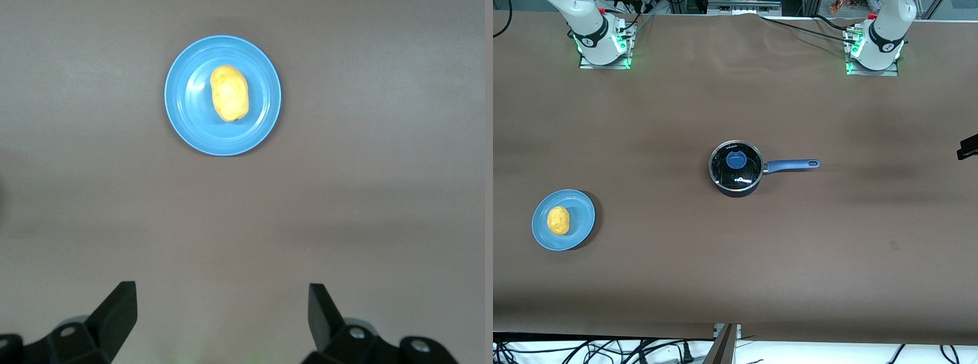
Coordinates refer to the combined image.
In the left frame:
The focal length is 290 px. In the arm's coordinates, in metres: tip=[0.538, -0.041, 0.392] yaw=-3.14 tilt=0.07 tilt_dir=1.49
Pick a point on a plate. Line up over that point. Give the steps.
Plate: pixel (261, 114)
Where the gripper would land: (237, 176)
Error right in the picture: about 0.044 m
Error up in the picture: about 0.112 m
Picture right, in the arm's axes = (cos(yaw), sin(yaw)) = (cos(-3.14), sin(-3.14)) = (-1.000, -0.002)
Picture up, in the arm's axes = (-sin(yaw), cos(yaw)) = (0.002, -1.000)
Move = error right * picture right + error up * picture up = 0.044 * (-1.000, -0.002) + 0.112 * (0.002, -1.000) = (-0.044, -0.112) m
Goal = tip + move = (0.538, -0.041) + (-0.044, -0.112) = (0.494, -0.153) m
Distance to move = sqrt((-0.044)^2 + (-0.112)^2) = 0.120 m
Lined up to begin with (within 0.02 m)? 0.120 >= 0.02, so no
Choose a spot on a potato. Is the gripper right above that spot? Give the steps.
Potato: pixel (229, 93)
Where the gripper would land: (237, 176)
Error right in the picture: about -0.009 m
Error up in the picture: about 0.143 m
Picture right, in the arm's axes = (cos(yaw), sin(yaw)) = (cos(-3.14), sin(-3.14)) = (-1.000, -0.002)
Picture up, in the arm's axes = (-sin(yaw), cos(yaw)) = (0.002, -1.000)
Move = error right * picture right + error up * picture up = -0.009 * (-1.000, -0.002) + 0.143 * (0.002, -1.000) = (0.009, -0.143) m
Goal = tip + move = (0.538, -0.041) + (0.009, -0.143) = (0.547, -0.184) m
Distance to move = sqrt(0.009^2 + (-0.143)^2) = 0.143 m
Lined up (within 0.02 m)? 0.143 >= 0.02, so no
